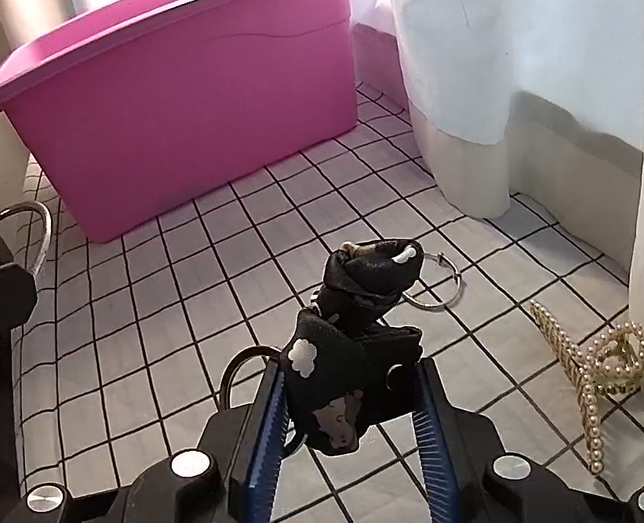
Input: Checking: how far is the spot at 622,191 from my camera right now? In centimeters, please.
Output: 27.0 cm.
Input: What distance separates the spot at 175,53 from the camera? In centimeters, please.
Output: 34.8 cm.
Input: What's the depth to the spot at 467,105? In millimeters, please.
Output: 306 mm.
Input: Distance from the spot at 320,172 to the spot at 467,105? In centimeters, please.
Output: 17.2 cm.
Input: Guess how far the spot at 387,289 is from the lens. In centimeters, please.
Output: 11.0 cm.
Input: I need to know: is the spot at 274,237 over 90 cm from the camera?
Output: No.
